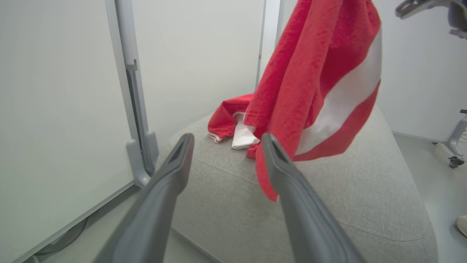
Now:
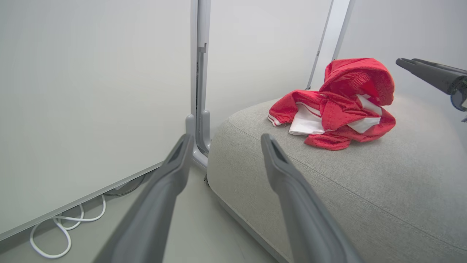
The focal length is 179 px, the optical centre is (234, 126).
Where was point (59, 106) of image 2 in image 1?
out of view
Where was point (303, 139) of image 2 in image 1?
[245, 153]
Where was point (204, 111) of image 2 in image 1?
[148, 132]
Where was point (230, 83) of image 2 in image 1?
[173, 98]
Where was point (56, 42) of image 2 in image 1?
out of view
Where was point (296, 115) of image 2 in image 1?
[236, 127]
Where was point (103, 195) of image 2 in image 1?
[34, 256]
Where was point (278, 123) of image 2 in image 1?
[219, 139]
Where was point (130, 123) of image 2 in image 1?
[51, 164]
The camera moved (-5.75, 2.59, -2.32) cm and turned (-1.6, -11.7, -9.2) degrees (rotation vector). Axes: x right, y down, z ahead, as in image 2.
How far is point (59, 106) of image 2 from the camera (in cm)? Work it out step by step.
In image 1: out of view, so can't triangulate
Depth ≈ 39.4 cm
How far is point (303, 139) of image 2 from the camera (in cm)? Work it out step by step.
In image 1: (245, 153)
Lens distortion: small
Without the rotation = (245, 153) rotated by (1.6, 11.7, 9.2) degrees = (278, 153)
Parallax in x = 278 - 303 = -25 px
Pixels from centre = 278 - 234 = 44 px
Depth = (focal length × move right - pixels from centre × move ahead) / parallax = (179 × (-5.75) - 44 × (-2.32)) / (-25) = (-1029.25 - (-102.08)) / (-25) = -927.17 / (-25) = 37.1 cm
